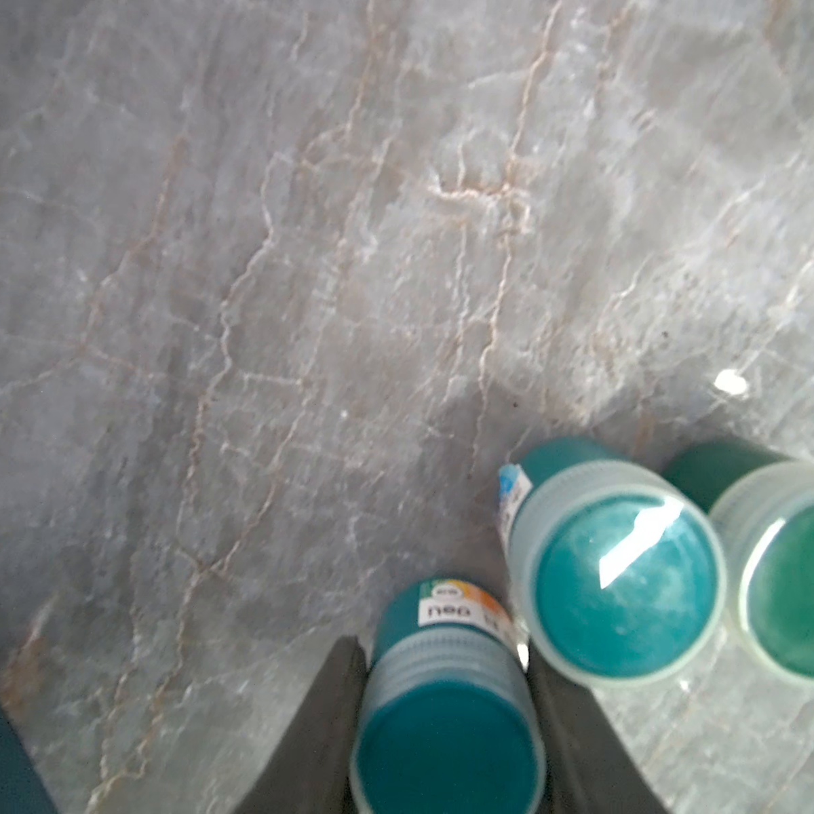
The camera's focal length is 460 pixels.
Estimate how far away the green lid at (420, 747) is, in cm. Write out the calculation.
Actual size ~ 2.8 cm
Opposite edges: (357, 747), (534, 747)
Size in pixels = 534 - 357 = 177 px
Distance from the camera = focal length * actual size / size in pixels = 460 * 2.8 / 177 = 7.3 cm
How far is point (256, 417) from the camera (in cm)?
10.2
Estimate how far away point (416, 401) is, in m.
0.10
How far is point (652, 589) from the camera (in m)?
0.07
